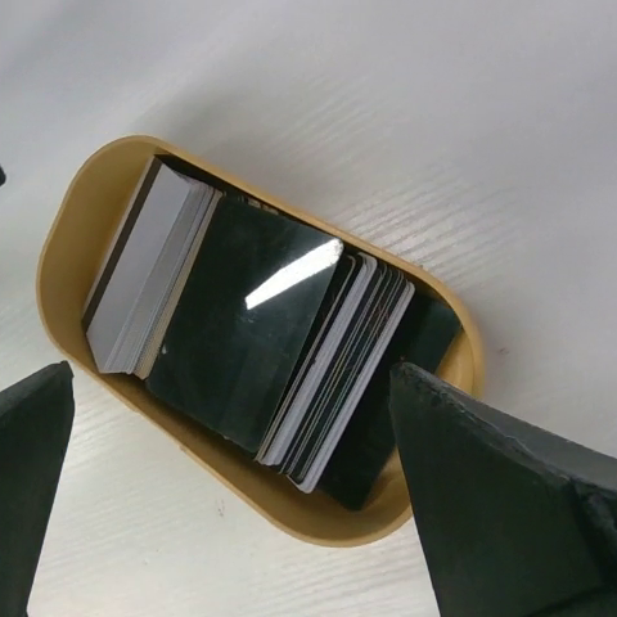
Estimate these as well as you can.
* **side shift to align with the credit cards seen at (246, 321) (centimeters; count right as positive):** 0.6
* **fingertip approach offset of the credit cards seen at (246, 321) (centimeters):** 4.6
